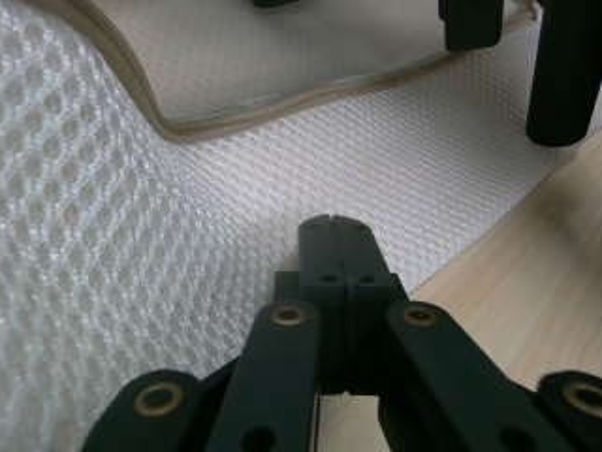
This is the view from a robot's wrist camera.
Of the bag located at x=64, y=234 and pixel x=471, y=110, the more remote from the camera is pixel x=471, y=110.
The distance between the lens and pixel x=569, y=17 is six inches.
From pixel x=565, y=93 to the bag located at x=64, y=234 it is seven inches.
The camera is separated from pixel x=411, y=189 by six inches.
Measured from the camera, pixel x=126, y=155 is four inches away.
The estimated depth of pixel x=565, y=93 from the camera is six inches.
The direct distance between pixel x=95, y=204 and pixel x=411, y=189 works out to four inches.
